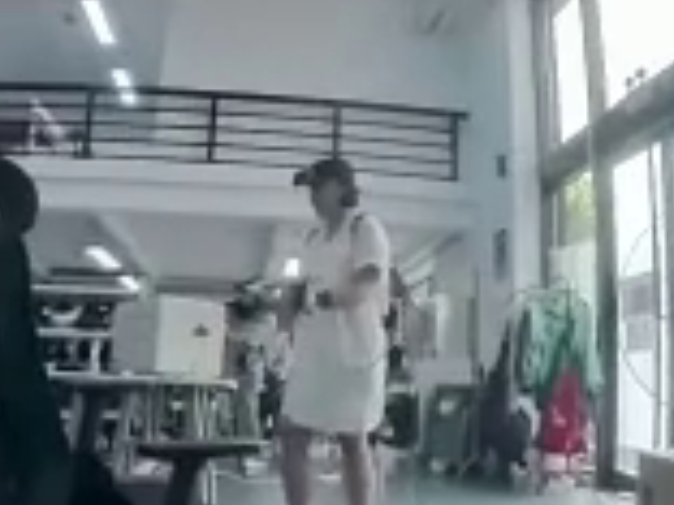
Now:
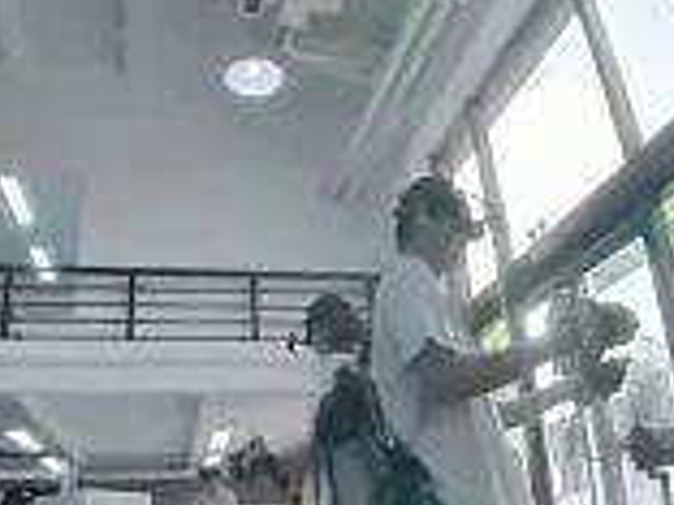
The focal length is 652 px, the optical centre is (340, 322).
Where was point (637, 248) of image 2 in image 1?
out of view
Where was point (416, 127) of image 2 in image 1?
out of view
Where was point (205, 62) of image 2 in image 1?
out of view
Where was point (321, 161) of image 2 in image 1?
out of view
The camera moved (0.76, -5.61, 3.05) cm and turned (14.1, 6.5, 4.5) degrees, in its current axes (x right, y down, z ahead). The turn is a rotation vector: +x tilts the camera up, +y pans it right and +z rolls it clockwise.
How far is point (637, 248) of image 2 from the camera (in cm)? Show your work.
Same point in image 1: out of view, so can't triangulate
Depth by eye ≈ 406.0 cm
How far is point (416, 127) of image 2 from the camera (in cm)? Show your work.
Same point in image 1: out of view, so can't triangulate
Depth by eye ≈ 661.6 cm
